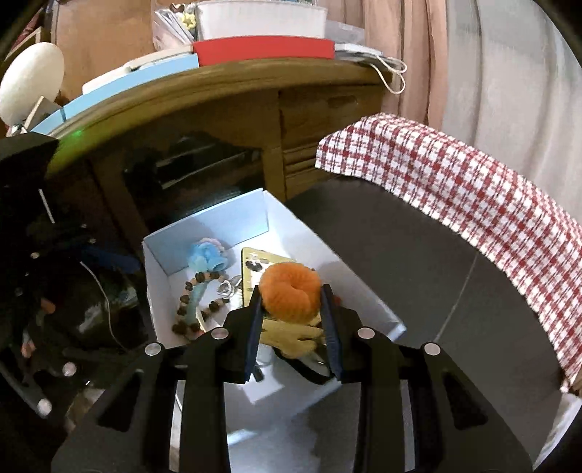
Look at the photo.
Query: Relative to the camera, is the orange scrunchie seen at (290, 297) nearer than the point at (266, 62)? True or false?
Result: true
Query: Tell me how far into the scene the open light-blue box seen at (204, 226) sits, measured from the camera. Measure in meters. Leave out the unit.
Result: 0.250
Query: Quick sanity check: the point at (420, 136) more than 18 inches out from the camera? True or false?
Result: false
